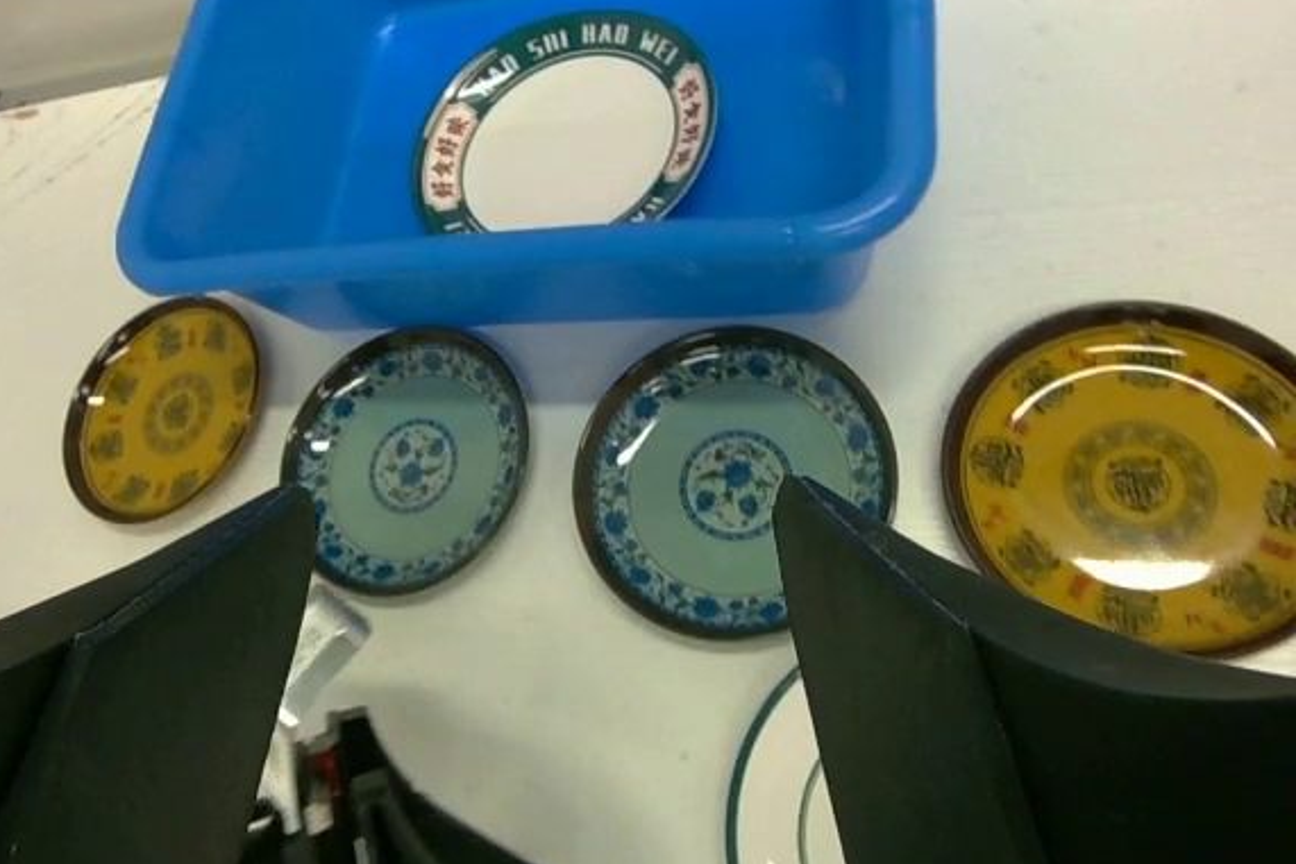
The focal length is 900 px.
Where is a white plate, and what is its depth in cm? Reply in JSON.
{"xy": [784, 849], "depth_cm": 36.6}
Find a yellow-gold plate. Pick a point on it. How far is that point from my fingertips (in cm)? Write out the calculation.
Where the fingertips would meet: pixel (542, 501), depth ≈ 14.9 cm
Yellow-gold plate: pixel (164, 402), depth ≈ 57.1 cm
Ahead = object depth - fingertip depth = 57.1 - 14.9 = 42.2 cm
Right of the fingertips ≈ -25.6 cm
Down from the fingertips ≈ -0.8 cm
Straight-line distance = √(ahead² + right² + down²) = √(42.2² + (-25.6)² + (-0.8)²) = 49.4 cm
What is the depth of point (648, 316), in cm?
47.0
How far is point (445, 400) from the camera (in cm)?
49.8
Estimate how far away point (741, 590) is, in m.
0.406
